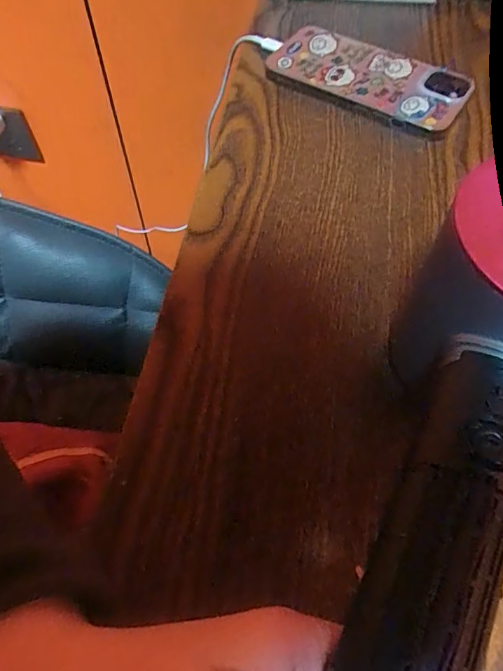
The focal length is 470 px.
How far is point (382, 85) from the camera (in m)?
0.328
